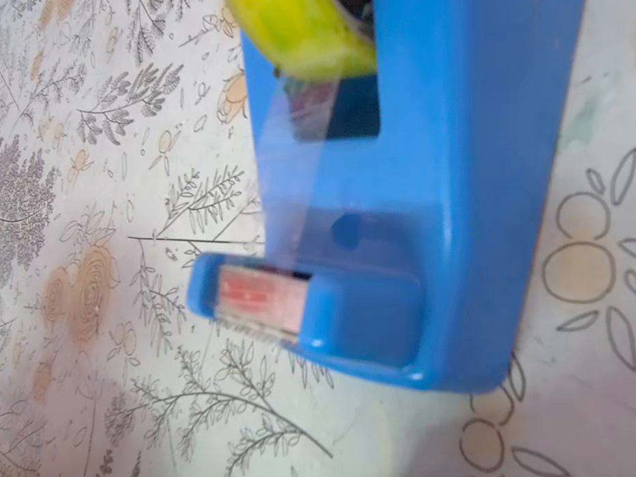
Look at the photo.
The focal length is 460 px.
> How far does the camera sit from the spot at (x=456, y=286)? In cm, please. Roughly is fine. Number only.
7
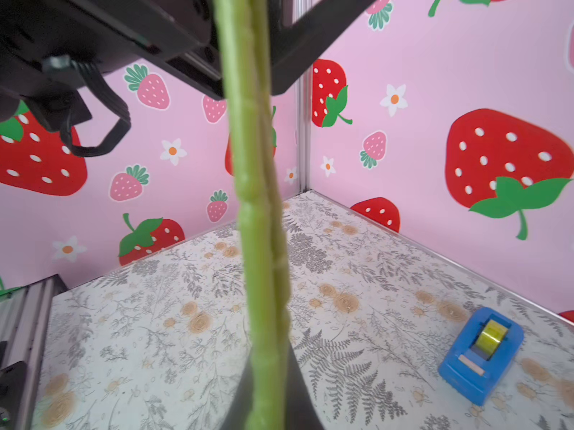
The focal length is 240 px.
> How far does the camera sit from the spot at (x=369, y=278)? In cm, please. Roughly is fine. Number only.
50
